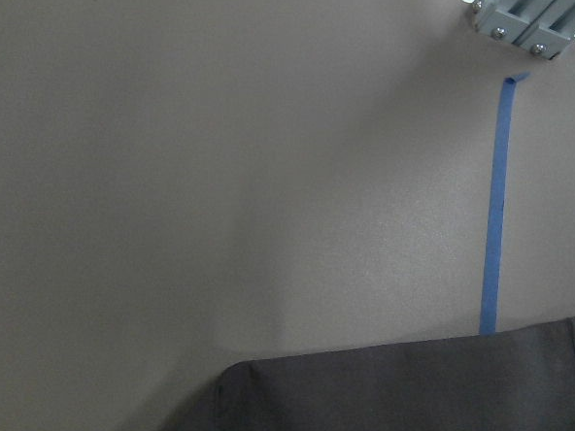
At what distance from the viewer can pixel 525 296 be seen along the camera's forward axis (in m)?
0.270

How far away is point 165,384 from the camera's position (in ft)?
0.693

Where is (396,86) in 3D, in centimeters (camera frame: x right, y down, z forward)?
(7.4, -8.7, 30.6)

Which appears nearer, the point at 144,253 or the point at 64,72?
the point at 144,253

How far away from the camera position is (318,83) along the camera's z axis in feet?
0.959

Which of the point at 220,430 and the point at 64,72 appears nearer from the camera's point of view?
the point at 220,430

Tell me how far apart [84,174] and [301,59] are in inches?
6.01

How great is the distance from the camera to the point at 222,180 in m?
0.255

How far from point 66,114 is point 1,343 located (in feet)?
0.403

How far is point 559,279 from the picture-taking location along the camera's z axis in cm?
28.0

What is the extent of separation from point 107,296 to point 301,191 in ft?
0.387

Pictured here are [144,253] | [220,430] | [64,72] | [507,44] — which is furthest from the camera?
[507,44]

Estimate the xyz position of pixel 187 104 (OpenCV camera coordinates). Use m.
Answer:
(-0.059, -0.066, 0.267)

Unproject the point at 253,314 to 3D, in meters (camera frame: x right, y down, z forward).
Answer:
(-0.018, 0.051, 0.231)

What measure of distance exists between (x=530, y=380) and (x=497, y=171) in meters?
0.130

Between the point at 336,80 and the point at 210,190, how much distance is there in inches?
4.56

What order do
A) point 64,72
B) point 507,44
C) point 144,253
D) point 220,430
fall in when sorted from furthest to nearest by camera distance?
point 507,44, point 64,72, point 144,253, point 220,430

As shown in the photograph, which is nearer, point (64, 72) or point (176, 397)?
point (176, 397)

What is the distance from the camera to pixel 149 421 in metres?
0.204

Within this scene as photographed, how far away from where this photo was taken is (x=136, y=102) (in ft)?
0.854

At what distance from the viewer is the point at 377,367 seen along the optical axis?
0.771ft

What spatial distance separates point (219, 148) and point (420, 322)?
0.492 ft

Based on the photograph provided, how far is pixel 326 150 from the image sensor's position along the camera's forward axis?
0.276m
